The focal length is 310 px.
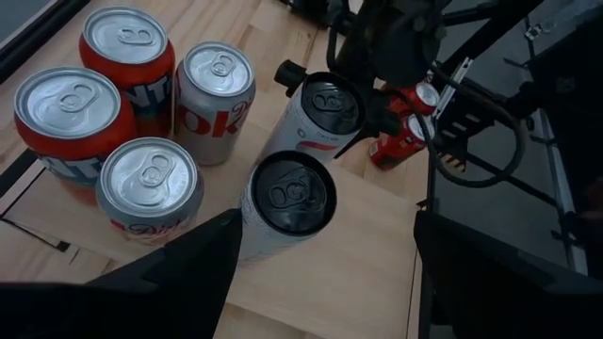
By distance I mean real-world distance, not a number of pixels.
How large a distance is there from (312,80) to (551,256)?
97.92 inches

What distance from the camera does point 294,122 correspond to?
22.3 cm

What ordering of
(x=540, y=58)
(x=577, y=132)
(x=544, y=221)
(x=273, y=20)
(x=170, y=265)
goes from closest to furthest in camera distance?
(x=170, y=265)
(x=273, y=20)
(x=544, y=221)
(x=577, y=132)
(x=540, y=58)

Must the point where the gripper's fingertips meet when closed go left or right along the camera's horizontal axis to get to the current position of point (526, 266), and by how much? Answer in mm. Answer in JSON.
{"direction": "right", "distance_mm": 38}

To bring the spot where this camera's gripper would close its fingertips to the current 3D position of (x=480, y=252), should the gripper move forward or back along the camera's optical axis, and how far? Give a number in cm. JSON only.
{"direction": "back", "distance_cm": 3.6}

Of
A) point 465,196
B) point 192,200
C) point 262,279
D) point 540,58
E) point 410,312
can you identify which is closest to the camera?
point 192,200

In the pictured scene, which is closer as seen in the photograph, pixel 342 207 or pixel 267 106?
pixel 342 207

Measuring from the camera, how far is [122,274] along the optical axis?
0.061 meters

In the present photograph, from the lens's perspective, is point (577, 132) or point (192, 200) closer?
point (192, 200)

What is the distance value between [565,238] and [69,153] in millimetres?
2789

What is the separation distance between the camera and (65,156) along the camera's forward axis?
0.185m

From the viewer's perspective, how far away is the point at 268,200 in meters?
0.177

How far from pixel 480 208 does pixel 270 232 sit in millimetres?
2101

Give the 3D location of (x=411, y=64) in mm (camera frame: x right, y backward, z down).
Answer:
(109, -306, -109)

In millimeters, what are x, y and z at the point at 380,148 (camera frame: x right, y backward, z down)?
(145, -578, -45)

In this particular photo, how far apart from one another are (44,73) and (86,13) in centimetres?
42.5

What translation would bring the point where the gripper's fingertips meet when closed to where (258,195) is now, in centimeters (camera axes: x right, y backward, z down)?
(-3.6, -6.7, -0.6)

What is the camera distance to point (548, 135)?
102.72 inches

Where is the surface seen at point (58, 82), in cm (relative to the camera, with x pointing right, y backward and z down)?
(-15.4, -18.9, -5.6)

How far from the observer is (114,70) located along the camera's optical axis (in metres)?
0.211

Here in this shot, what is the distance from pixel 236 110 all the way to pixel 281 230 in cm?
11.7

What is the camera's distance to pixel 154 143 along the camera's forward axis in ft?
0.631

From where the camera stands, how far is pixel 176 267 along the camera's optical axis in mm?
64

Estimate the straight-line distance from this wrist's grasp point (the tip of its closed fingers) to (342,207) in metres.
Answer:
0.271

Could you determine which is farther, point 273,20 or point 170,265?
point 273,20

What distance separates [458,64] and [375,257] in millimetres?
575

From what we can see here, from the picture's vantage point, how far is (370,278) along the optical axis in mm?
352
